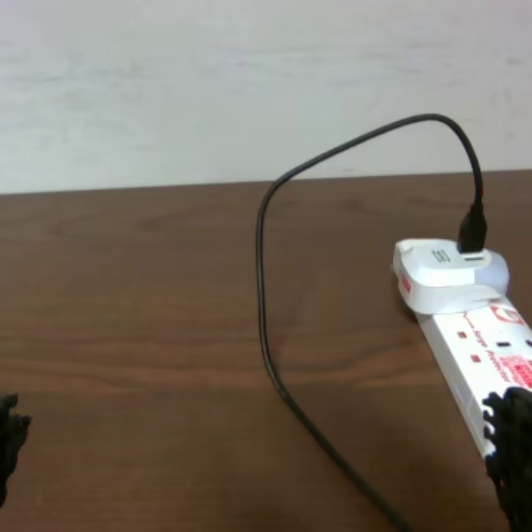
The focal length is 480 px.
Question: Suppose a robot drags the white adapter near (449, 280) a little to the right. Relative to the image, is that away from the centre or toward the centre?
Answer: away from the centre

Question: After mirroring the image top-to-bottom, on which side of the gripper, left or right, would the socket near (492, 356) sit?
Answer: right

